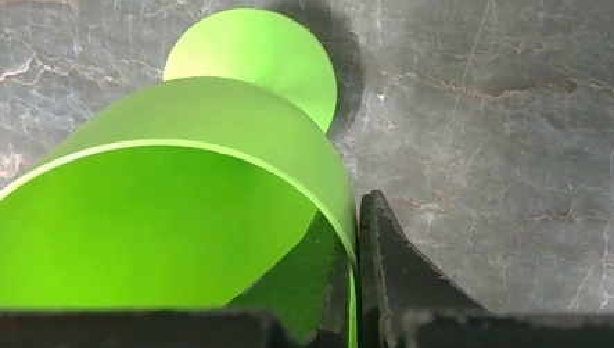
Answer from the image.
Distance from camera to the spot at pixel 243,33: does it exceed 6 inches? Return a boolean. True
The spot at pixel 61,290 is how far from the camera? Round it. 6 inches.
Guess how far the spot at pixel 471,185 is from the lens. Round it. 11 inches.
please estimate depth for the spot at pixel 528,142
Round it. 10 inches.
